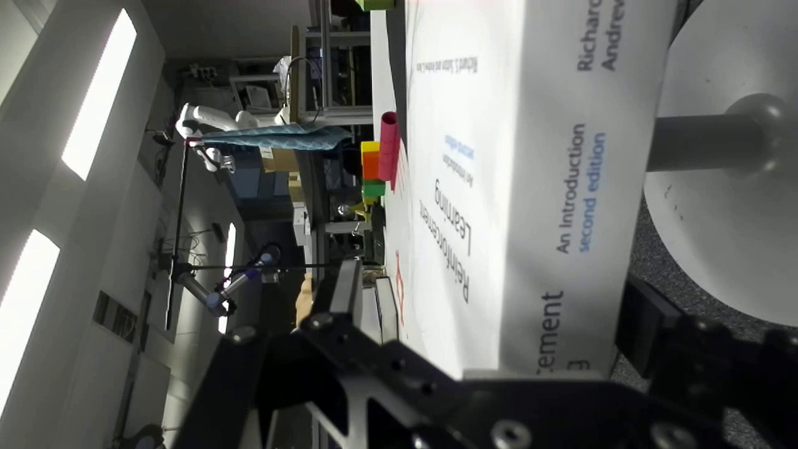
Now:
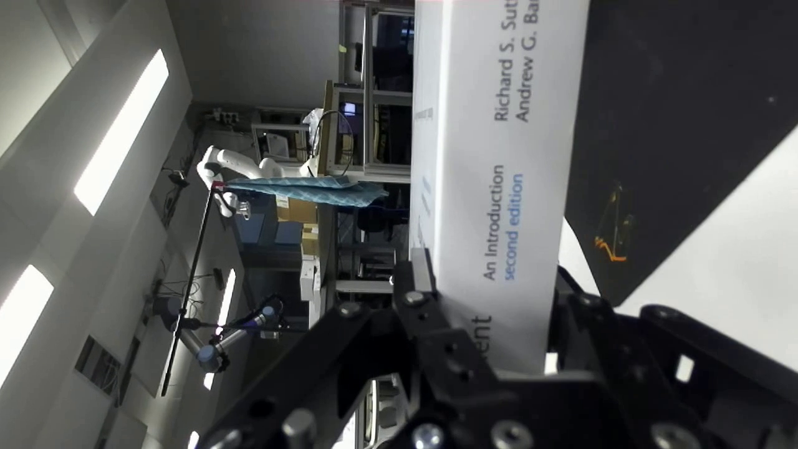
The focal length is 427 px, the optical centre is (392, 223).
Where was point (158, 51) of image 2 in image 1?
[122, 10]
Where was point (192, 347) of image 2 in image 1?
[200, 295]
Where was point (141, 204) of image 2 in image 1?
[129, 166]
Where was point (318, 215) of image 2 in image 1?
[298, 162]
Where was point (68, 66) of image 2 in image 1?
[34, 33]
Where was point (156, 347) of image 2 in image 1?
[168, 299]
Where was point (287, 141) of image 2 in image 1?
[267, 92]
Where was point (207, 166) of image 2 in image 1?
[185, 123]
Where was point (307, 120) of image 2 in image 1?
[277, 68]
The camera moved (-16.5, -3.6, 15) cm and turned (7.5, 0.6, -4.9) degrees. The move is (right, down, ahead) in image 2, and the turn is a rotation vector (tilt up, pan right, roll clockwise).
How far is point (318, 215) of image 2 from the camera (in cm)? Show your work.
Match in image 1: (298, 162)
Lens distortion: small
Corrected for the turn = (298, 162) rotated by (-7.5, -0.6, 4.9) degrees = (298, 210)
Disparity in x = 298 - 318 = -20 px
Pixels from centre = 298 - 392 = -94 px
Depth = (focal length * move right - pixels from centre * move ahead) / disparity = (427 * (-16.5) - (-94) * 15) / (-20) = (-7045.5 - (-1410)) / (-20) = -5635.5 / (-20) = 281.8 cm
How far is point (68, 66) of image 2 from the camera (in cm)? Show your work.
Match in image 1: (34, 33)
Lens distortion: small
Corrected for the turn = (34, 33) rotated by (-7.5, -0.6, 4.9) degrees = (60, 67)
Disparity in x = 60 - 68 = -8 px, too small to triangulate
Estimated depth: about 269.4 cm
